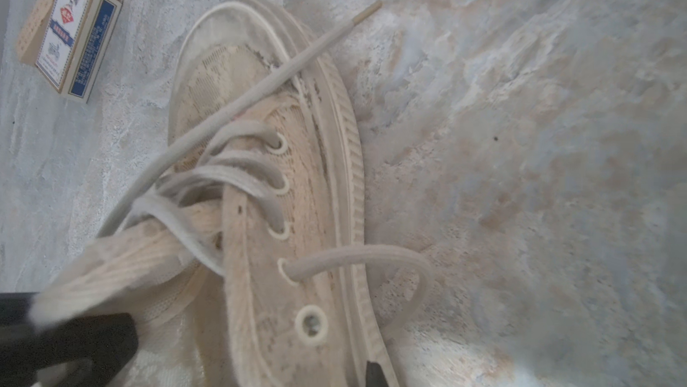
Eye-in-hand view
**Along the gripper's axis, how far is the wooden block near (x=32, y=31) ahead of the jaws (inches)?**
About 10.5 inches

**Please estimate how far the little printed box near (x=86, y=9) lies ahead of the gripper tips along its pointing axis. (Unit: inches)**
About 8.6 inches

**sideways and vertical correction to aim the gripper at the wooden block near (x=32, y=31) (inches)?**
Left 12.9 inches, then up 4.6 inches

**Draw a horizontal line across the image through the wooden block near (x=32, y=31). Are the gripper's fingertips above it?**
No

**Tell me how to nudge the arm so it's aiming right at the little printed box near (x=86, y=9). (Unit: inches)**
Left 8.9 inches, then up 5.0 inches

